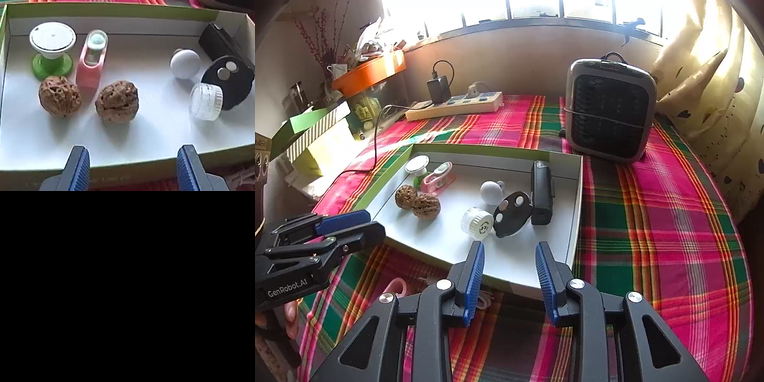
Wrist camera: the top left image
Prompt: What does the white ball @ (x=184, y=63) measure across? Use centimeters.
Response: 2.6 centimeters

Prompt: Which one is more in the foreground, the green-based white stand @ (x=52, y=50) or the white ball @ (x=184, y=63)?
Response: the green-based white stand

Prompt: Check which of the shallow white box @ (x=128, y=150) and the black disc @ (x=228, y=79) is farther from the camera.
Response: the black disc

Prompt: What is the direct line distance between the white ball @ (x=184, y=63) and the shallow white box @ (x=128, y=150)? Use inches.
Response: 3.4 inches

